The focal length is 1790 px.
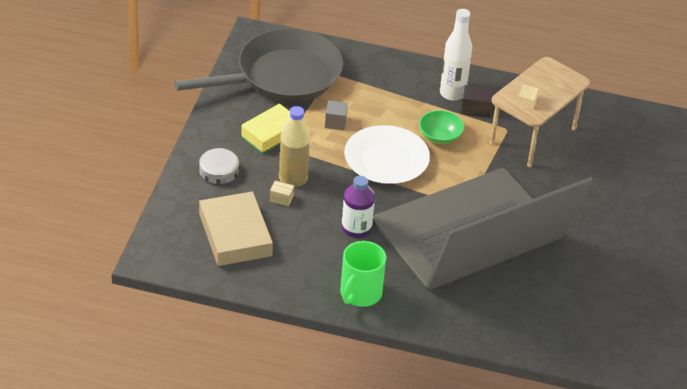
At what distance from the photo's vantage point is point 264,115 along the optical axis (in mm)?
3970

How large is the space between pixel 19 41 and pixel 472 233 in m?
2.407

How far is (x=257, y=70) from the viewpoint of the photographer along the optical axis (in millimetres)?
4134

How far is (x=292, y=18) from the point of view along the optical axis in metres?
5.678

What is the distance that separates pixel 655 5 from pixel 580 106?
1940 millimetres

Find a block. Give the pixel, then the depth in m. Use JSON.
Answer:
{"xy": [281, 193], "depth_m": 3.804}

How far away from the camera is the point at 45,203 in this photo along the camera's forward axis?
5014 mm

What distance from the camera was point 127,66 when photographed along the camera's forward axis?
5.463 m

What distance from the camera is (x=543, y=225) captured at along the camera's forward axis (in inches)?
145.24

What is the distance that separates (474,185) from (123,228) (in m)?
1.405

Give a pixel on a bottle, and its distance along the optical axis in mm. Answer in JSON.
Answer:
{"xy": [295, 149], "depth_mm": 3790}

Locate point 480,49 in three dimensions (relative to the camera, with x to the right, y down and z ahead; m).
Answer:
(0.429, -0.458, 5.620)

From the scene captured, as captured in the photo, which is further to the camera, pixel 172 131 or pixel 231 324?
pixel 172 131

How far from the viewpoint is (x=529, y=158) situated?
393.8 cm

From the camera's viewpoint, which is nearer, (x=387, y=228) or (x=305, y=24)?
(x=387, y=228)

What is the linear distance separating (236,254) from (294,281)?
13.1 cm

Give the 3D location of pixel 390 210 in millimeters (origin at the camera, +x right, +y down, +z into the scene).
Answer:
(99, 34, 3814)

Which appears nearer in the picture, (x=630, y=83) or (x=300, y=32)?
(x=300, y=32)

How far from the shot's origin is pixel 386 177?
3.895 metres
